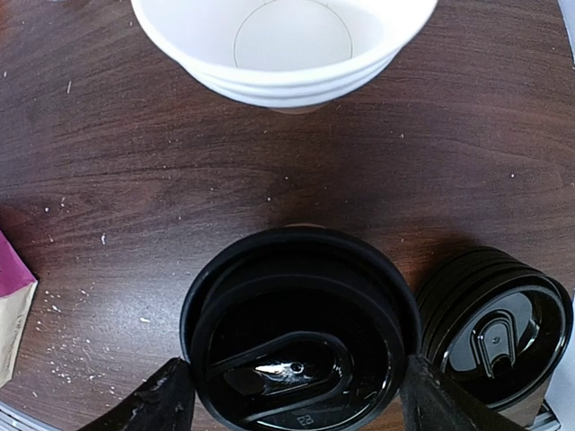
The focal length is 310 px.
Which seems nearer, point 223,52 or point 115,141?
point 223,52

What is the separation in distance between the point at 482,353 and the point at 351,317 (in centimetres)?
11.3

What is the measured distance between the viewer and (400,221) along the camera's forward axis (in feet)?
0.605

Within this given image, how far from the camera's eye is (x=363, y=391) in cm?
9.1

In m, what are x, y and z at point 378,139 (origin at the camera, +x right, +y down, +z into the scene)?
(0.053, -0.045, 0.178)

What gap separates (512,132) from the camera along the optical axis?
0.171 meters

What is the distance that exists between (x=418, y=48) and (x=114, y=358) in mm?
336

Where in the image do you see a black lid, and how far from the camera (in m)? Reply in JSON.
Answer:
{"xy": [301, 337], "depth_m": 0.086}

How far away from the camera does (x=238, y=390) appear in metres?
0.094

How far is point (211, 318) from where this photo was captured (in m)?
0.087

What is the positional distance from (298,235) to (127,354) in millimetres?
212

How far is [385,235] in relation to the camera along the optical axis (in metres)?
0.186

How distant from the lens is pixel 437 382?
0.227ft

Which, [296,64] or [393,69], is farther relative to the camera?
[393,69]

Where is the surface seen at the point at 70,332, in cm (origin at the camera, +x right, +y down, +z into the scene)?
(-20.2, 11.0, 21.3)

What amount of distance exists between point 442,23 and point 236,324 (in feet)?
0.710

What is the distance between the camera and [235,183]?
0.611 feet

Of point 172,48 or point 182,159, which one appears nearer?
point 172,48
